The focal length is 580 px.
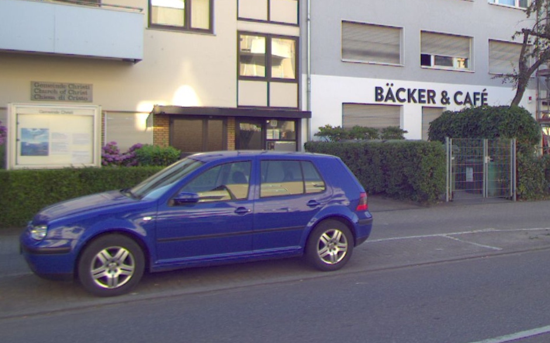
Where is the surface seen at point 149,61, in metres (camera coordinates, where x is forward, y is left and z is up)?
(17.89, 3.65, 3.18)

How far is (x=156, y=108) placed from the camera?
17.2 metres

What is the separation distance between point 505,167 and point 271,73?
33.4ft

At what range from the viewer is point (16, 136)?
10.7 meters

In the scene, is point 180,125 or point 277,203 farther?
point 180,125

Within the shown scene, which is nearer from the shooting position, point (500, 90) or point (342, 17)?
point (342, 17)

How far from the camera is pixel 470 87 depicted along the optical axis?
22311 mm

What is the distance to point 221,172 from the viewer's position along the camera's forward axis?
8.18 m

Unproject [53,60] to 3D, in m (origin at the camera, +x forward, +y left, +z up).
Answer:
(16.96, 5.98, 2.98)

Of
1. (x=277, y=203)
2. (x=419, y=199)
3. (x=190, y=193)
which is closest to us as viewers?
(x=190, y=193)

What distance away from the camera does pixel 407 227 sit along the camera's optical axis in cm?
992

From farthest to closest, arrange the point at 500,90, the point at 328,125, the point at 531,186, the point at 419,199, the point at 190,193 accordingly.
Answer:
the point at 500,90, the point at 328,125, the point at 531,186, the point at 419,199, the point at 190,193

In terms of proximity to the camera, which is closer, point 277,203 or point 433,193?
point 277,203

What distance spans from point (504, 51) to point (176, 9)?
13.7m

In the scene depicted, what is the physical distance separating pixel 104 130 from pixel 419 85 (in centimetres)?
1111

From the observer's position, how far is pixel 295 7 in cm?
1957

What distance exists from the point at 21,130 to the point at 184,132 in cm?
786

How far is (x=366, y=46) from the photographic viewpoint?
2070 cm

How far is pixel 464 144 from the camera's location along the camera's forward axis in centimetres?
1635

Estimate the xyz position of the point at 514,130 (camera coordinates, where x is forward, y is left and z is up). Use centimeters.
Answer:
(1470, -643, 104)

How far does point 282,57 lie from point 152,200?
48.6ft

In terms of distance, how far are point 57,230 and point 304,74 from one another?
553 inches

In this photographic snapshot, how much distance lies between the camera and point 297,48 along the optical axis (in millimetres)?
19534
